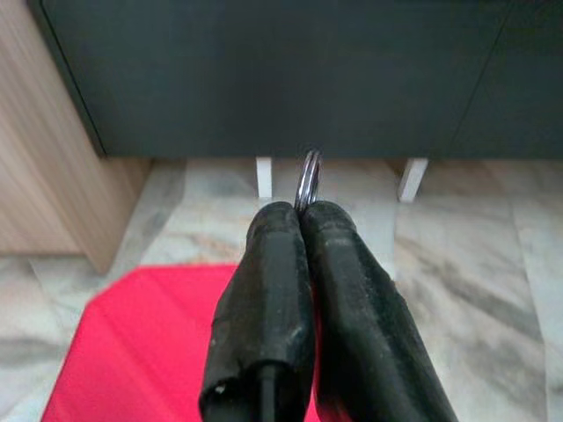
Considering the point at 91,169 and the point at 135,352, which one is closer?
the point at 135,352

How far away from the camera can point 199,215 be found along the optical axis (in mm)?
979

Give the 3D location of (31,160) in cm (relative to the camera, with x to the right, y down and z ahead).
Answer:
(-41.8, -7.8, 59.4)

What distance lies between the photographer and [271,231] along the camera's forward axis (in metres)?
0.071

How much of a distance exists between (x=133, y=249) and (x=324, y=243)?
0.911 meters

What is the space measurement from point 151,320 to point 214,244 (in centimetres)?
62.1

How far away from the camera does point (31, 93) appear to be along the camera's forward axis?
1.940ft

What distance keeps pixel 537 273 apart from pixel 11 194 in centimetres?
114.8

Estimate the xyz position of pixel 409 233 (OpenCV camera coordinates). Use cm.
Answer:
(34.7, 7.1, 93.3)

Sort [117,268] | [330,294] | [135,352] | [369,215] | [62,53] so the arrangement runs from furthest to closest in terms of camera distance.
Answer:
[369,215], [117,268], [62,53], [135,352], [330,294]

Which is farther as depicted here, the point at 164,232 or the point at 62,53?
the point at 164,232

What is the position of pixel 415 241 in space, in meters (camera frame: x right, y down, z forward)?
(0.356, 0.090, 0.914)

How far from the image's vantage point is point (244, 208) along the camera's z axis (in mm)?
998

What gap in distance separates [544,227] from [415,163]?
403 mm

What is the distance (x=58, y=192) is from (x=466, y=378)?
2.832 feet

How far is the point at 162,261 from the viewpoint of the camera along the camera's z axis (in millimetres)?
868

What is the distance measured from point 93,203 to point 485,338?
0.896 metres

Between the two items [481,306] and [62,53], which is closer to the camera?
[62,53]

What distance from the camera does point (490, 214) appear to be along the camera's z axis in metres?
0.977

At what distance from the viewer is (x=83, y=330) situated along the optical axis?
283mm

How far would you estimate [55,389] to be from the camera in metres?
0.251

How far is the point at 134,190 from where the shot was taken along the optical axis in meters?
0.974

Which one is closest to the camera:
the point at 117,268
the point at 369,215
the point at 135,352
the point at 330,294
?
the point at 330,294
